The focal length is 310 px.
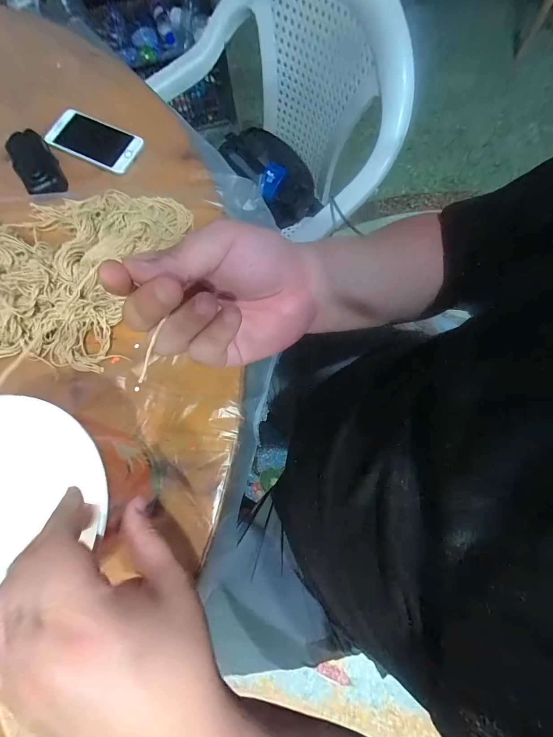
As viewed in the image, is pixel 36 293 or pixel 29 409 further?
pixel 36 293

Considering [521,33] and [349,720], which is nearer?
[349,720]

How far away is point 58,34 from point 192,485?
644 mm

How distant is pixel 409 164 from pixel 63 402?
5.381ft

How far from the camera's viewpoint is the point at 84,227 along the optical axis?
0.375 m

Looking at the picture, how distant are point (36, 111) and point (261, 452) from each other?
3.146ft

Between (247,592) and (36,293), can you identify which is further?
(247,592)

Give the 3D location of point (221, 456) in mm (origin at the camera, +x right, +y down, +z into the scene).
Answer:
(-61, 96, 343)

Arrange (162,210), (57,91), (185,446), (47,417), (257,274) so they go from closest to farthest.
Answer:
(257,274), (47,417), (185,446), (162,210), (57,91)

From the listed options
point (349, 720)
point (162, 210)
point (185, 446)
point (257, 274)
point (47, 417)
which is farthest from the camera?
point (349, 720)

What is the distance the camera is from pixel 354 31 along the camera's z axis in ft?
1.736

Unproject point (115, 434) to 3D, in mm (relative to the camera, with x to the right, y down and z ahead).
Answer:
(-182, 74, 354)

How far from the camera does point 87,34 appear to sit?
116.3cm

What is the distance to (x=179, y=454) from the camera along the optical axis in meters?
0.346

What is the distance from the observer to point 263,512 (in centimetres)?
52.6

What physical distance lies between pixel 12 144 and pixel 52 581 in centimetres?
53.9

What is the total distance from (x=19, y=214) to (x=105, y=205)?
5.20 inches

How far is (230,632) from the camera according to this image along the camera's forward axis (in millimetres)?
421

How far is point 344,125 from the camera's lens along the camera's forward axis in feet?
2.285

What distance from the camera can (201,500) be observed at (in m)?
0.335

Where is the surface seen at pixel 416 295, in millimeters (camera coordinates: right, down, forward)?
(139, -72, 312)

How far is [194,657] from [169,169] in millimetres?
511

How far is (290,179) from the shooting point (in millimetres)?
826
